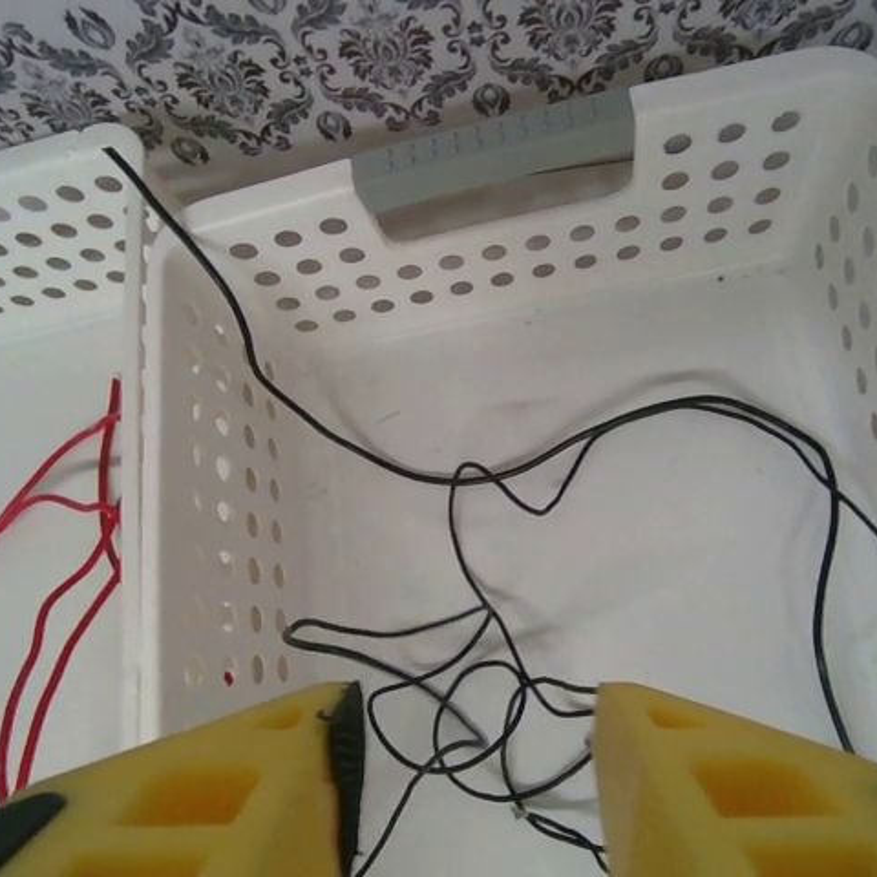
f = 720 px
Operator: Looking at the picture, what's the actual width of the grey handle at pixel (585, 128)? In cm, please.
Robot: 1.6
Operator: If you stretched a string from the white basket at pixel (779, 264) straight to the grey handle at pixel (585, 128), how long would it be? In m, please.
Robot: 0.097
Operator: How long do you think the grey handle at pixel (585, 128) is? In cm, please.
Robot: 7.9
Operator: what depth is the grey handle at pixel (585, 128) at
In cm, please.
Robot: 19.4
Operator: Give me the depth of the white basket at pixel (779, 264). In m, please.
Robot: 0.250
